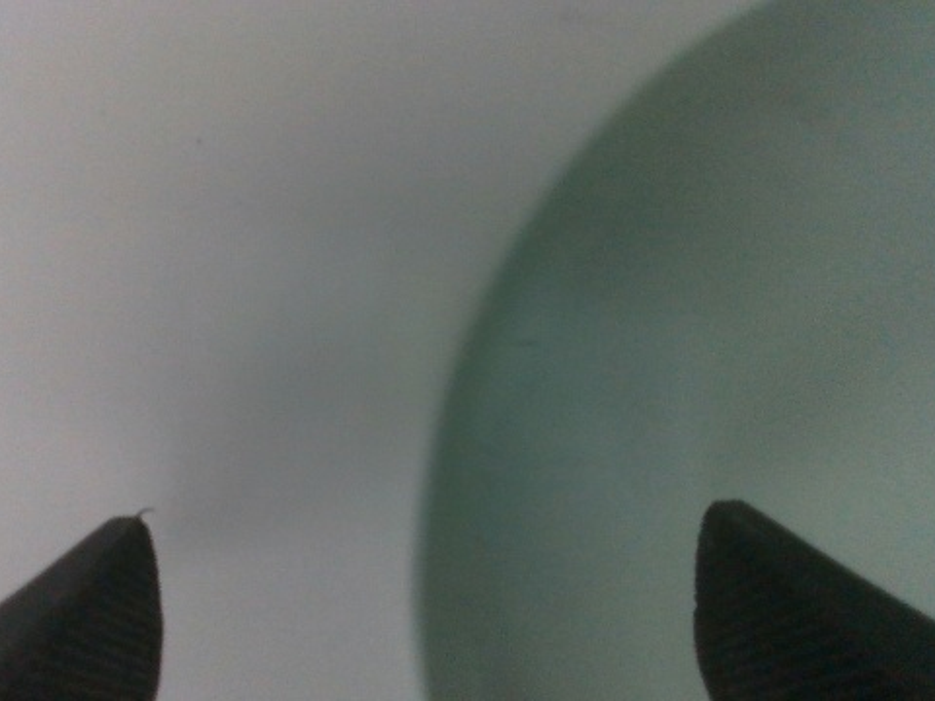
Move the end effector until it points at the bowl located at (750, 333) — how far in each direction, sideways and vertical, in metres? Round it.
0.06 m to the right, 0.02 m up

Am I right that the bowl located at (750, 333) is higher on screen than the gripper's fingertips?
Yes

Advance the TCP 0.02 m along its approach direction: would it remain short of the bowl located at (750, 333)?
Yes

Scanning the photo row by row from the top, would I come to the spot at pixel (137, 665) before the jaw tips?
No

